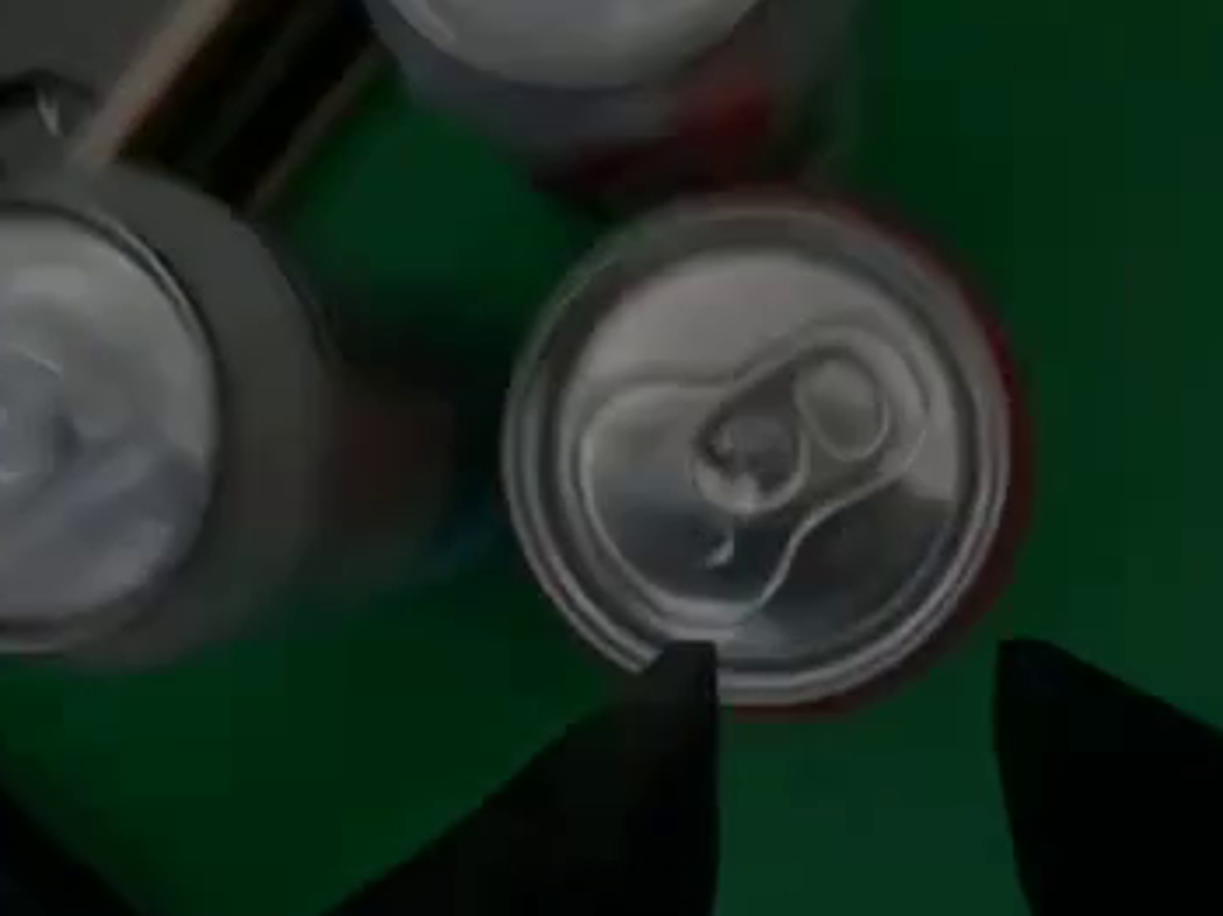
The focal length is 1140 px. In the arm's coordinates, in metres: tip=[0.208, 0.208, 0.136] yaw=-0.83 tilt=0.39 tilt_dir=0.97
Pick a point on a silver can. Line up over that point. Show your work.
Silver can: pixel (29, 414)
Where the gripper would land: (847, 679)
Error right in the image ≈ -0.094 m
Error up in the image ≈ 0.030 m
Image right, in the arm's axes = (cos(yaw), sin(yaw)) = (cos(-0.83), sin(-0.83)) = (0.675, -0.738)
Image up, in the arm's axes = (-sin(yaw), cos(yaw)) = (0.738, 0.675)
Move = error right * image right + error up * image up = -0.094 * (0.675, -0.738) + 0.030 * (0.738, 0.675) = (-0.041, 0.090) m
New position = tip + move = (0.208, 0.208) + (-0.041, 0.090) = (0.167, 0.298) m
Distance to move = sqrt((-0.041)^2 + 0.090^2) = 0.099 m
Already lined up (within 0.02 m)? 0.099 >= 0.02, so no
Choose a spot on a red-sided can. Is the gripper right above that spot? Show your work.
Red-sided can: pixel (763, 442)
Where the gripper would land: (847, 679)
Error right in the image ≈ -0.008 m
Error up in the image ≈ 0.025 m
Image right, in the arm's axes = (cos(yaw), sin(yaw)) = (cos(-0.83), sin(-0.83)) = (0.675, -0.738)
Image up, in the arm's axes = (-sin(yaw), cos(yaw)) = (0.738, 0.675)
Move = error right * image right + error up * image up = -0.008 * (0.675, -0.738) + 0.025 * (0.738, 0.675) = (0.013, 0.023) m
New position = tip + move = (0.208, 0.208) + (0.013, 0.023) = (0.221, 0.231) m
Distance to move = sqrt(0.013^2 + 0.023^2) = 0.026 m
Lined up (within 0.02 m)? 0.026 >= 0.02, so no
